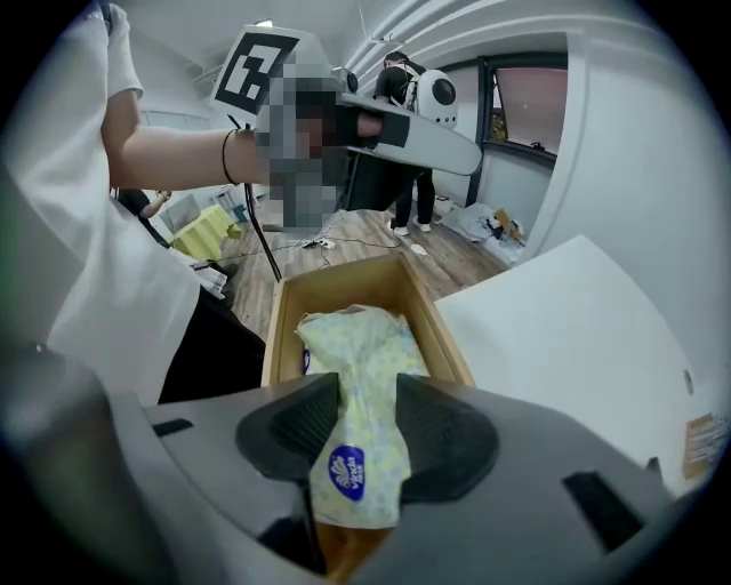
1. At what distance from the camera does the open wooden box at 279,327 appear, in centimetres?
14.5 cm
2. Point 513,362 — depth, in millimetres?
165 mm
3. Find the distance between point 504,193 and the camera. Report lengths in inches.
50.1 in
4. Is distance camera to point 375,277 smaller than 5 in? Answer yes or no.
no
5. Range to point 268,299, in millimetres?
1401 mm
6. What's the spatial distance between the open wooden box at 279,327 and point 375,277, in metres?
0.108 m
